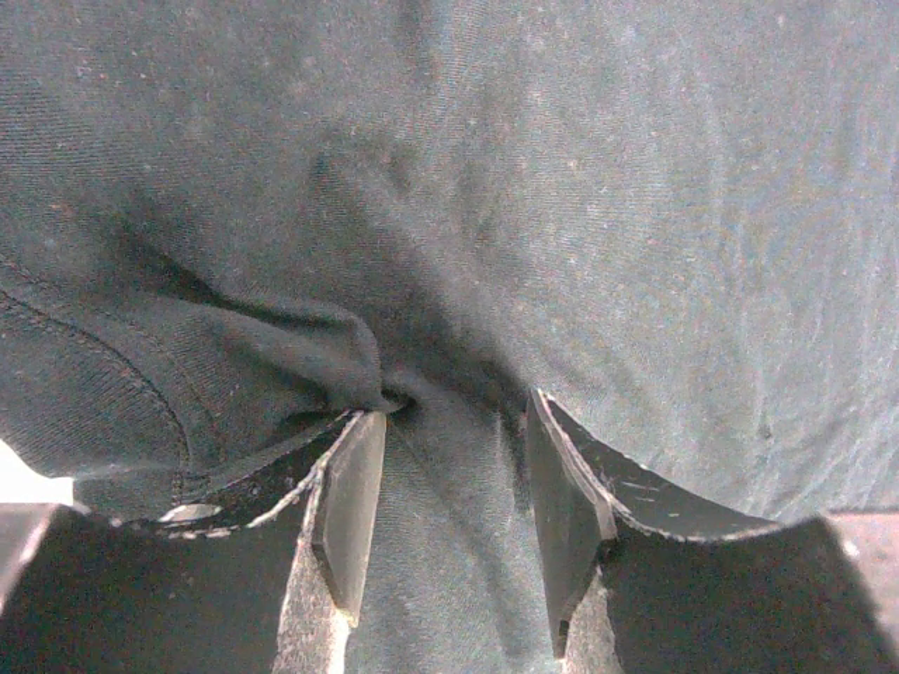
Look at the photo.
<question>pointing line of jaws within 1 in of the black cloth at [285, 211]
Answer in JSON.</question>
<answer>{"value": false}</answer>
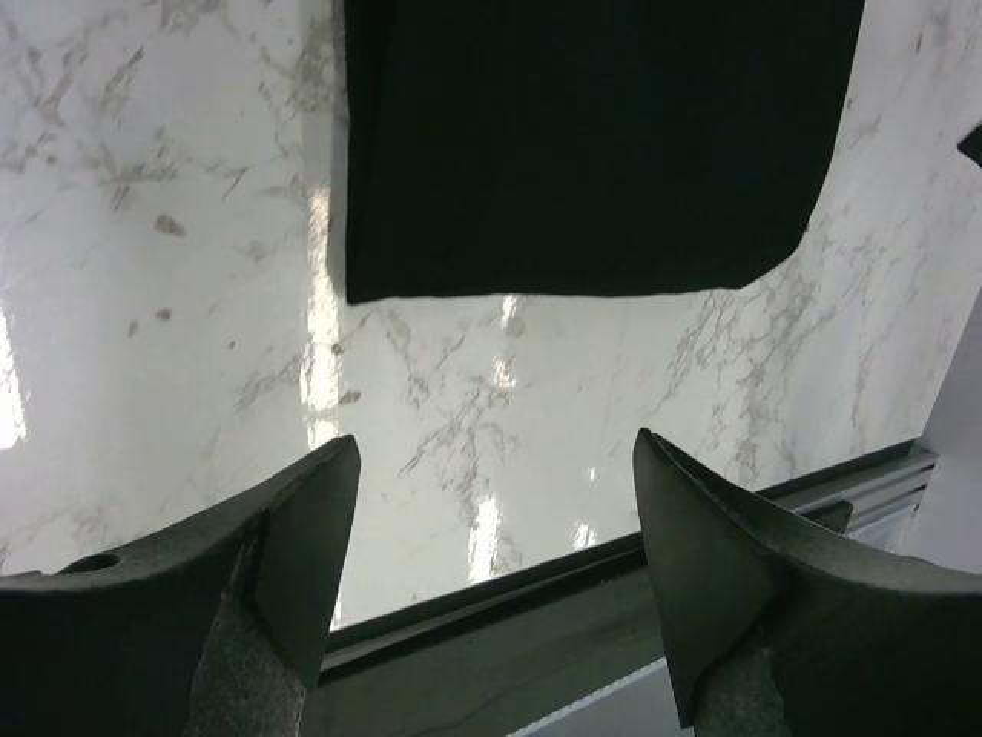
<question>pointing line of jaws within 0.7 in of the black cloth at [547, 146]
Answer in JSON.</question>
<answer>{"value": false}</answer>
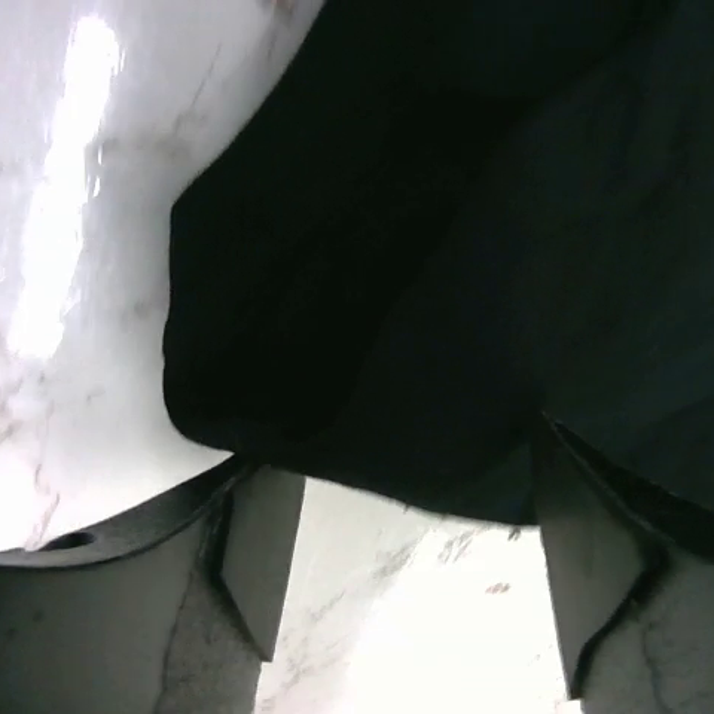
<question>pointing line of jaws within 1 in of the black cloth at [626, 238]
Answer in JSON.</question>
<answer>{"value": false}</answer>
